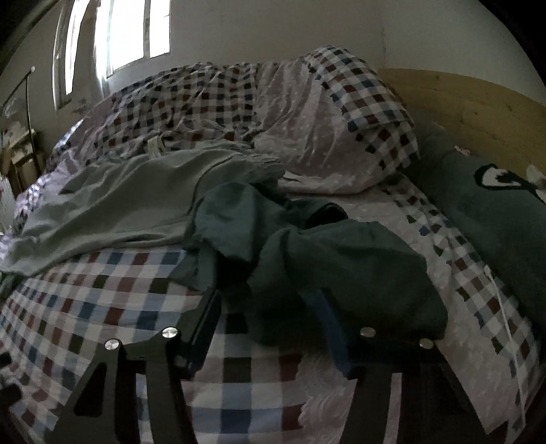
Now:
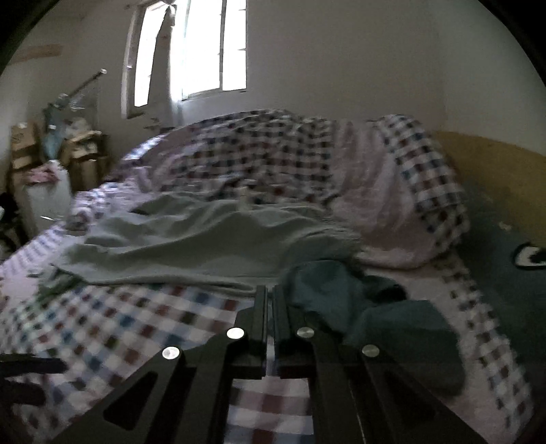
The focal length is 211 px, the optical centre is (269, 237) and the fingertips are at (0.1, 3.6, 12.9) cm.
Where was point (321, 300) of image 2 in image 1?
[222, 227]
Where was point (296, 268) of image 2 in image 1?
[200, 200]
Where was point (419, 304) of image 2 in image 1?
[362, 224]
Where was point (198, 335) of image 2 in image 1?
[108, 297]
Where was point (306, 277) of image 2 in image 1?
[208, 206]
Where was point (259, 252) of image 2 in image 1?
[171, 197]
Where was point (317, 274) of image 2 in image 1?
[219, 200]
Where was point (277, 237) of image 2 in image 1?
[187, 176]
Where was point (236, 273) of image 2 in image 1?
[149, 224]
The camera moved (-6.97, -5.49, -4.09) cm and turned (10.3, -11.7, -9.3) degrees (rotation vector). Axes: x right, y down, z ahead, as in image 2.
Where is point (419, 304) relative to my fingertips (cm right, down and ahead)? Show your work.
Same point in image 1: (362, 224)
Lens distortion: too large to triangulate
Estimated depth ≈ 23.8 cm
Right of the camera ≈ 21.8 cm
Down from the camera ≈ 9.7 cm
From the fingertips = (right, down, depth) - fingertips = (21.8, 9.7, 23.8) - (0.1, 3.6, 12.9) = (21.7, 6.1, 10.9) cm
If I closed now, would that point be between the fingertips? no
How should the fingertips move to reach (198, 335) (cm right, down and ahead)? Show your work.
Same point in image 1: (108, 297)
Lens distortion: too large to triangulate
Estimated depth ≈ 26.2 cm
Right of the camera ≈ -10.0 cm
Down from the camera ≈ 13.7 cm
From the fingertips = (right, down, depth) - fingertips = (-10.0, 13.7, 26.2) - (0.1, 3.6, 12.9) = (-10.1, 10.1, 13.3) cm
If I closed now, would that point be between the fingertips? no
